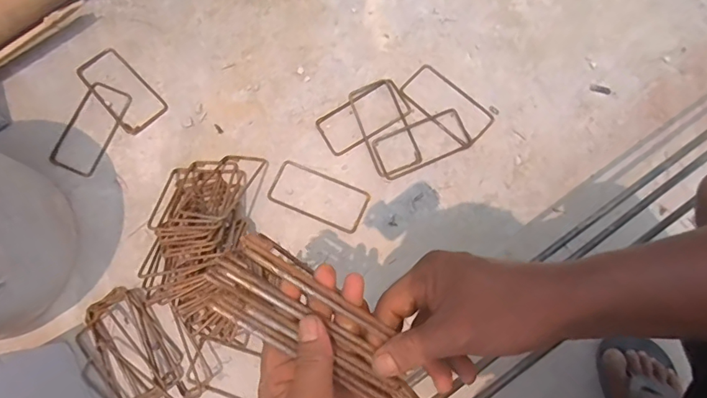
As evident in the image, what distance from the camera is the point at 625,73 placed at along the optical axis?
0.811 meters

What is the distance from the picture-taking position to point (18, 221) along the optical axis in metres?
0.591

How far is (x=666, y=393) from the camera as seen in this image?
2.166 feet

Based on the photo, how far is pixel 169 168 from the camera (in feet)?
2.527

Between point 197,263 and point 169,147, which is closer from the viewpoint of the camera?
point 197,263

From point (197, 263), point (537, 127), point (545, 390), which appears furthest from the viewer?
point (537, 127)

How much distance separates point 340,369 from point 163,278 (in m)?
0.396

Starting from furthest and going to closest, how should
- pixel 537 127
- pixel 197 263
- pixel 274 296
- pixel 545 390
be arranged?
pixel 537 127 → pixel 545 390 → pixel 197 263 → pixel 274 296

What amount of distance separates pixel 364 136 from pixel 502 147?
23.2cm

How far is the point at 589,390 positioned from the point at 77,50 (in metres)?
1.011

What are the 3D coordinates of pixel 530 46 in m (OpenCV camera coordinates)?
(0.315, -0.271, 0.830)

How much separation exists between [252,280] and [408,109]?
1.799 ft

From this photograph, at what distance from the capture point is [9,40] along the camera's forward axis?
78.7 centimetres

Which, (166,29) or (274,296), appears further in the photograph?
(166,29)

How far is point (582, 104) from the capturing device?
796mm

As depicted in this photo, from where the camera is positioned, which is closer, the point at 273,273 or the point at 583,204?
the point at 273,273

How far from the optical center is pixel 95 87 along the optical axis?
798mm

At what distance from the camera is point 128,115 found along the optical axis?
2.578 ft

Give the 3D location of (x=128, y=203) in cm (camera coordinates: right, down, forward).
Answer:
(-36.7, 0.7, 76.1)

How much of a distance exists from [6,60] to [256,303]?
783 millimetres

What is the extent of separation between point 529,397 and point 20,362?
70.8cm

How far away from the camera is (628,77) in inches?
31.81

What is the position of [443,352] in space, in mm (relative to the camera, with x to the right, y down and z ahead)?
(56, 96, 290)
